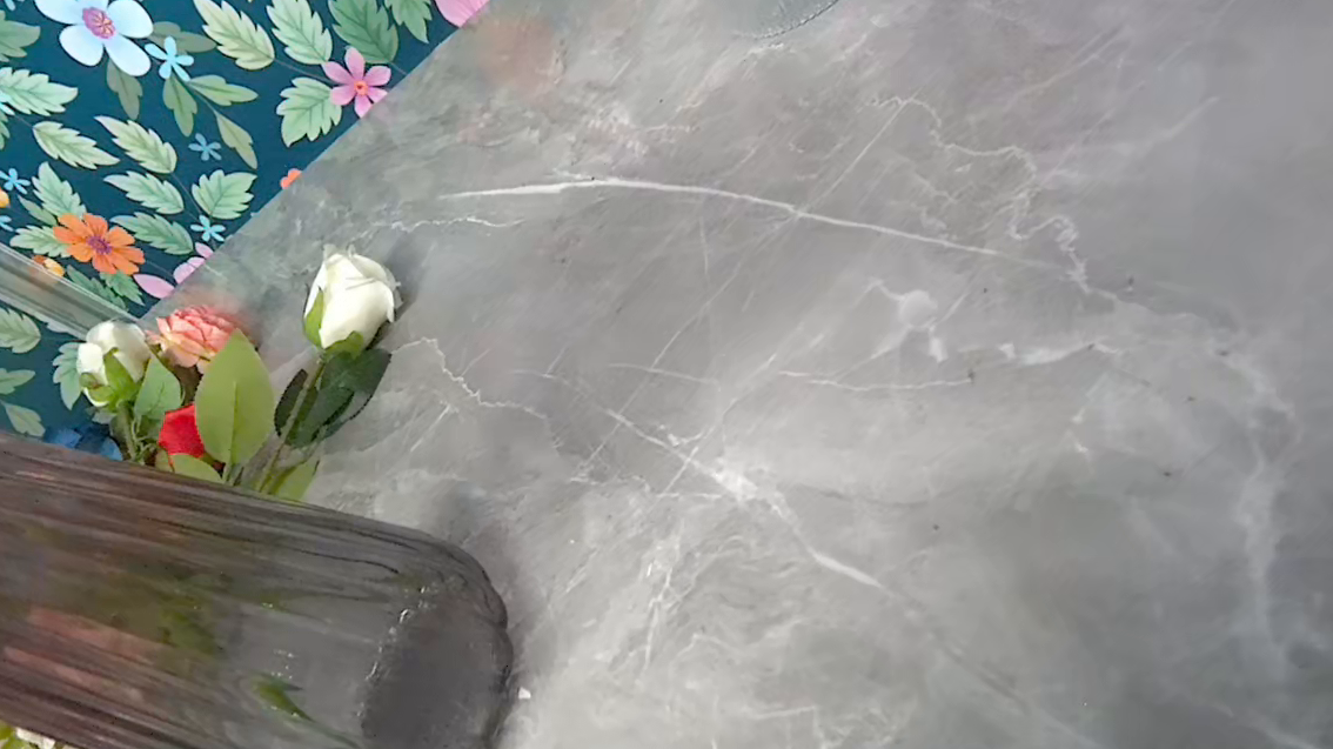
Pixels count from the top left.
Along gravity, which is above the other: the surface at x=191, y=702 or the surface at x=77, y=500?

surface at x=77, y=500

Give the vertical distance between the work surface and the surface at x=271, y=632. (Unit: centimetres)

8.9

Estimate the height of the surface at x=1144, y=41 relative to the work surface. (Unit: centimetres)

0.0

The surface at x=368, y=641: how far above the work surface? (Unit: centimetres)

6.2

